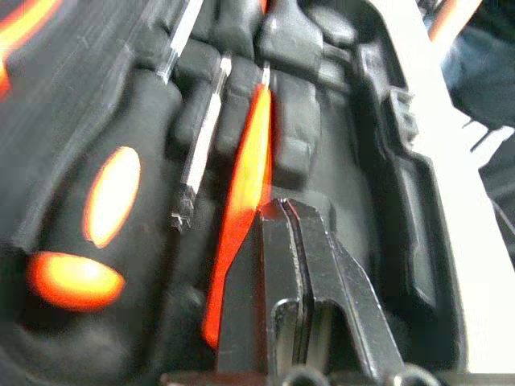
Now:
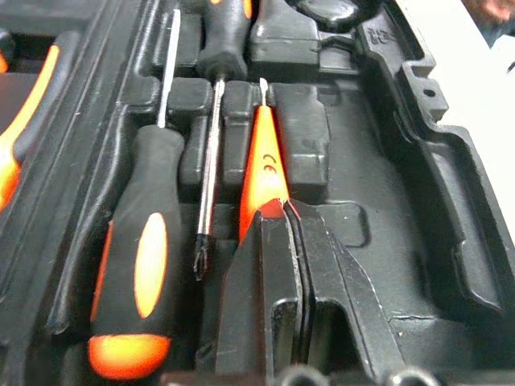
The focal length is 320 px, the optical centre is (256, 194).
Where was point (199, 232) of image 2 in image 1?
moved
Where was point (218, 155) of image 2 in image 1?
moved
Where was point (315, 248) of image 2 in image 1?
on the gripper
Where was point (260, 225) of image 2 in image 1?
on the gripper
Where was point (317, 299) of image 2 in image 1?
on the gripper
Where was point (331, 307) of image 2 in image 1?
on the gripper
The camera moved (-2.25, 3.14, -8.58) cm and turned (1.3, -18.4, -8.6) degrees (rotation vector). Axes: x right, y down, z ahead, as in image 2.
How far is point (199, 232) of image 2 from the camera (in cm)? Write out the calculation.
Match in image 1: it moved, so can't triangulate
Depth ≈ 10.4 cm
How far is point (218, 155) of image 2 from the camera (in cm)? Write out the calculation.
Match in image 1: it moved, so can't triangulate
Depth ≈ 11.8 cm
